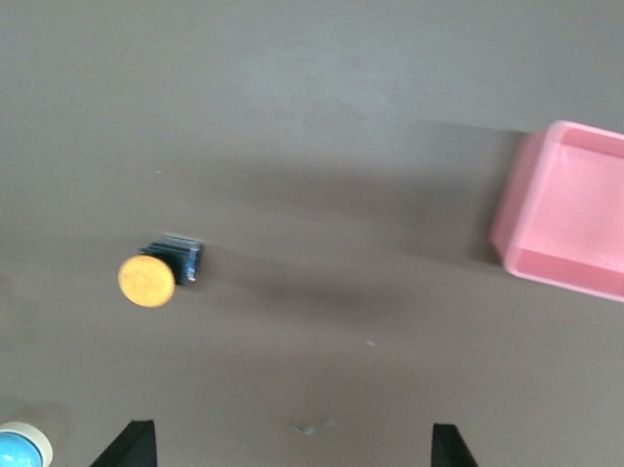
**What move in the plane at right angles to the fingers makes the tool tip face the yellow button near (x=147, y=282) head-on (cm)?**
left: 11.9, up: 2.7

**you need to point at the pink box near (x=606, y=215) - up or down in your camera picture?**
up

**After a 37 centimetres push forward along its pointing axis, is the end effector still shy of the yellow button near (x=147, y=282)? (Y/N)**
N

**What depth does the camera see the pink box near (x=606, y=215) at (cm)? Number only.**
39.2

**Is the pink box near (x=606, y=215) located at the right of the gripper, in this picture? (Y/N)**
Y

